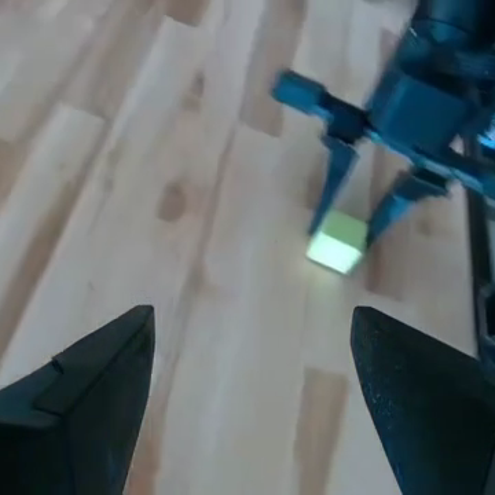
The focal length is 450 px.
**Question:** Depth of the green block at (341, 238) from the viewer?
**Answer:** 31.5 cm.

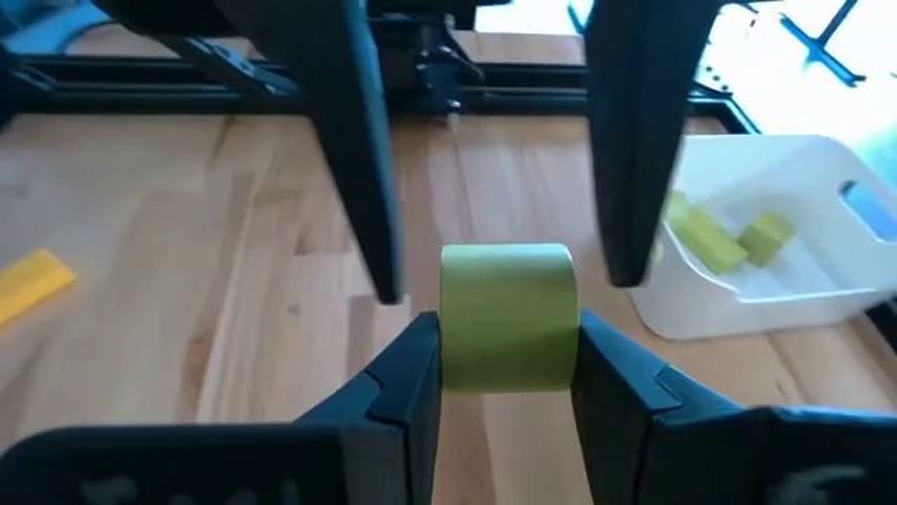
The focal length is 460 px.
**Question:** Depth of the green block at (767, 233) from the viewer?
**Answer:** 37.3 cm.

